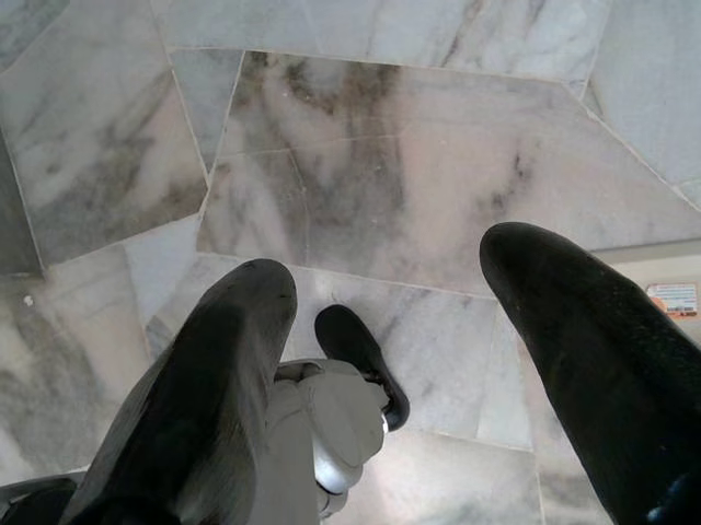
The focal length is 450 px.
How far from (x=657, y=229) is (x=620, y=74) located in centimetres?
21.7

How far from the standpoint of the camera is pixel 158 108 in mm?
673

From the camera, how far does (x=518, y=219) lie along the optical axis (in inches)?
24.06

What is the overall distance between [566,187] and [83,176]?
0.72 metres

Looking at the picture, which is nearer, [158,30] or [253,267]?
[253,267]

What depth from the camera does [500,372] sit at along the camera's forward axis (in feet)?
2.01

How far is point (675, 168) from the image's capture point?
1.937 ft

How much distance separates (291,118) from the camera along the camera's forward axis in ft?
2.13

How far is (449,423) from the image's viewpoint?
621 mm

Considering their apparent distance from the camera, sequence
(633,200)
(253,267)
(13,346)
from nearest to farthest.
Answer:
(253,267), (633,200), (13,346)

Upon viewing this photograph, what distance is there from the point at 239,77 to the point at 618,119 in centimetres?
54.0

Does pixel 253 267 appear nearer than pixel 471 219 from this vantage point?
Yes

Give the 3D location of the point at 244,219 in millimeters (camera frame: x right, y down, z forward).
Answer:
(-157, -56, 655)

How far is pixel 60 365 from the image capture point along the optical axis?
0.69 metres

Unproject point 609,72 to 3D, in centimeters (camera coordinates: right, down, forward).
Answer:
(35.5, -25.4, 60.4)

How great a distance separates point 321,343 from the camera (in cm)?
63.5

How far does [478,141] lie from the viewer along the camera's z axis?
62.0 centimetres

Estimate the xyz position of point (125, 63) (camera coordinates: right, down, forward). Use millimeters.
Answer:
(-348, -299, 680)

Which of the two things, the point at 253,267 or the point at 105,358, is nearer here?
the point at 253,267

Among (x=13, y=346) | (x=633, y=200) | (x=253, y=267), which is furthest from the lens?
(x=13, y=346)

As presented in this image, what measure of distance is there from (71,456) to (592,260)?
2.736 feet

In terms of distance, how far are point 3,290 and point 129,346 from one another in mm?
226

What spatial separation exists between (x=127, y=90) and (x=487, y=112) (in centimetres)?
54.2
